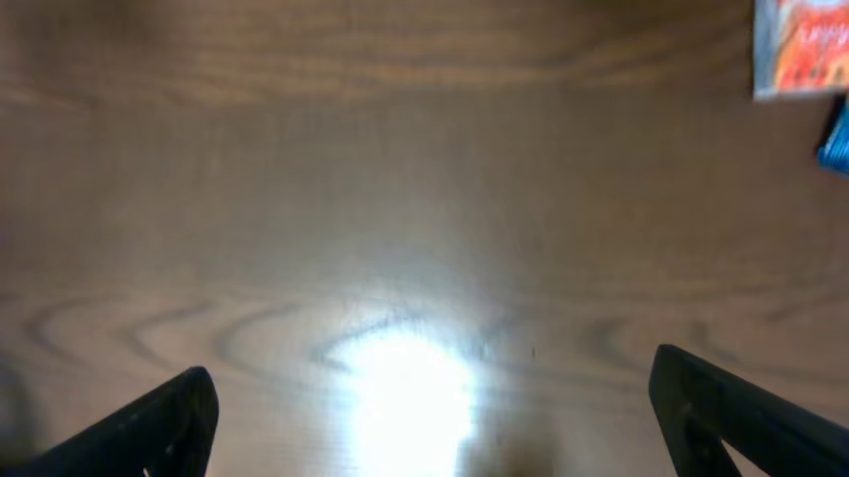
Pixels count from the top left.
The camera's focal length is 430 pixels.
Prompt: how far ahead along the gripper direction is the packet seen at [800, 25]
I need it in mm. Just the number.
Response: 238

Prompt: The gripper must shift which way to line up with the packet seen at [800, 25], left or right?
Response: right

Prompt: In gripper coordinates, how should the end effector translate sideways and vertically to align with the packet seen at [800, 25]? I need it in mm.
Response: right 244; up 81

